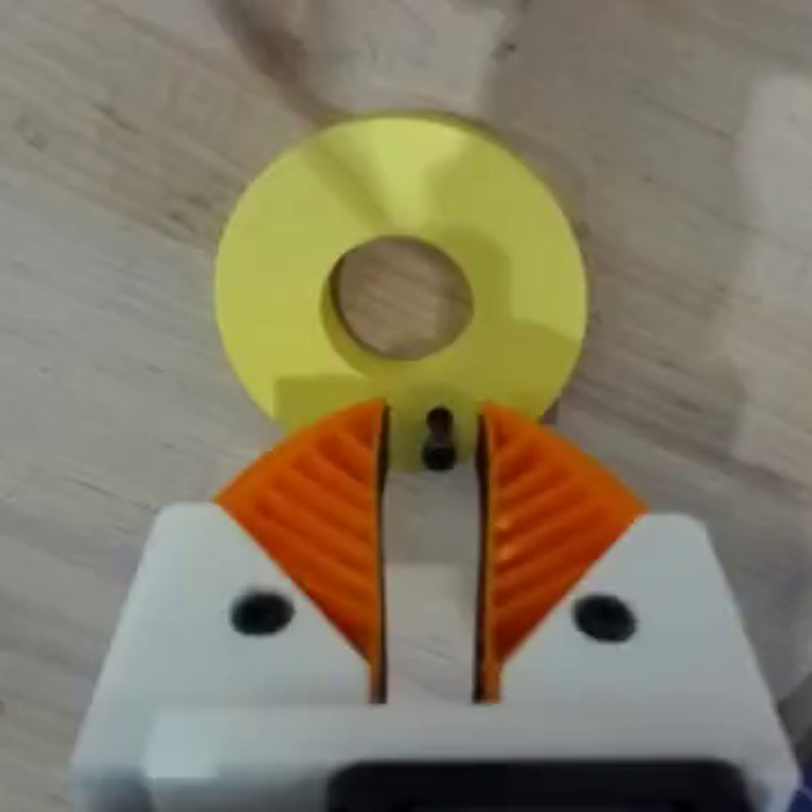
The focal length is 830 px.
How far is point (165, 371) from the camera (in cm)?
22.9
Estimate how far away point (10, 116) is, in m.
0.203
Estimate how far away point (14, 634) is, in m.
0.274
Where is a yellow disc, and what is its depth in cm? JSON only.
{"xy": [391, 177], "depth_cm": 18.6}
